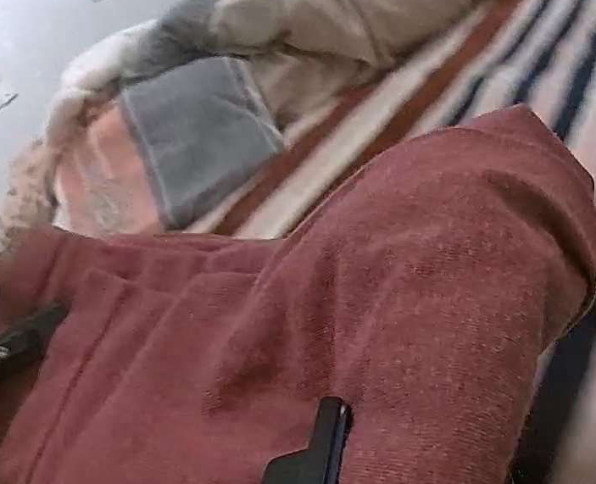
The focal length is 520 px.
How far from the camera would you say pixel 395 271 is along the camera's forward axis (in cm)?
10.2

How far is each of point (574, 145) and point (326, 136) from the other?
0.383 metres

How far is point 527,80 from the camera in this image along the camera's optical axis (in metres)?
0.543

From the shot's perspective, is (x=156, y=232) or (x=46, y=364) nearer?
(x=46, y=364)

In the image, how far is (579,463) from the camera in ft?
0.629

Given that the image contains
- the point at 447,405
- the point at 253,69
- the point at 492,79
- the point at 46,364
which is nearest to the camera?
the point at 447,405

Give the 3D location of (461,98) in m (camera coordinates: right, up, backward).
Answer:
(0.191, 0.175, -0.589)

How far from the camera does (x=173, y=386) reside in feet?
0.575

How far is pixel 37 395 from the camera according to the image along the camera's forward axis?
0.723 feet

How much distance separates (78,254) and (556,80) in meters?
0.500

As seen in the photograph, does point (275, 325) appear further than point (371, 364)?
Yes

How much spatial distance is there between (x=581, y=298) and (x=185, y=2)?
2.790 ft

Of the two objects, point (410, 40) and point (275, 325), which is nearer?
point (275, 325)

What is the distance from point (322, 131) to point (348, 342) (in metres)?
0.661

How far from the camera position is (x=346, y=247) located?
120 mm

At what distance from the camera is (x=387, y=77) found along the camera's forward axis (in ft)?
2.614

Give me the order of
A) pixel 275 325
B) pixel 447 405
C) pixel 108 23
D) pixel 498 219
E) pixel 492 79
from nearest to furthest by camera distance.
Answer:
pixel 447 405
pixel 498 219
pixel 275 325
pixel 492 79
pixel 108 23

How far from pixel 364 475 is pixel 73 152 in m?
0.828

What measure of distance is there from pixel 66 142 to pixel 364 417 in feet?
2.765

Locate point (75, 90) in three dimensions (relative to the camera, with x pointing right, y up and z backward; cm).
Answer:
(-37.1, 25.0, -77.9)

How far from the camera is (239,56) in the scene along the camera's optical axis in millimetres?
823

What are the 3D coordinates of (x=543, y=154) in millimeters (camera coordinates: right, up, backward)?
(61, 23, -121)

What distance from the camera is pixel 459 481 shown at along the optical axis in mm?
70
